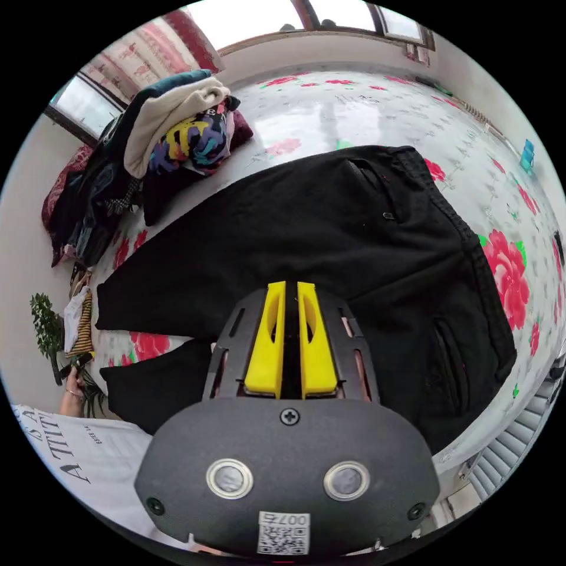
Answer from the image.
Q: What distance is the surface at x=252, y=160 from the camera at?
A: 32.2 cm
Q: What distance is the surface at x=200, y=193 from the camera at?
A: 34.4 cm
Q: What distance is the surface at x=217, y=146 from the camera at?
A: 26.2 cm
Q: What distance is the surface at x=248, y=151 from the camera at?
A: 33.7 cm
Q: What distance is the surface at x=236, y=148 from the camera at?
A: 35.4 cm
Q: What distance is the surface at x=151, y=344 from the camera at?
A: 29.0 cm
